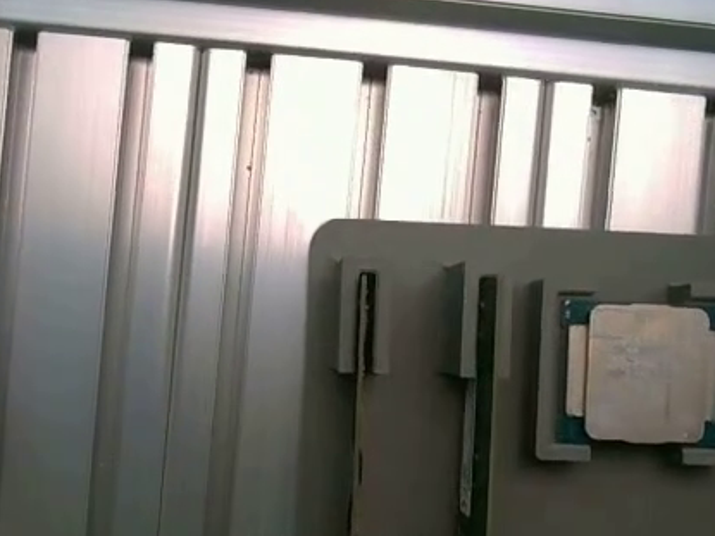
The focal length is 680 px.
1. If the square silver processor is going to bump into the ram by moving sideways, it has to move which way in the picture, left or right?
left
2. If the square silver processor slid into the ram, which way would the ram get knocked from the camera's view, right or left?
left
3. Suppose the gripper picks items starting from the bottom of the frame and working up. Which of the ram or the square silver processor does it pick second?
the square silver processor
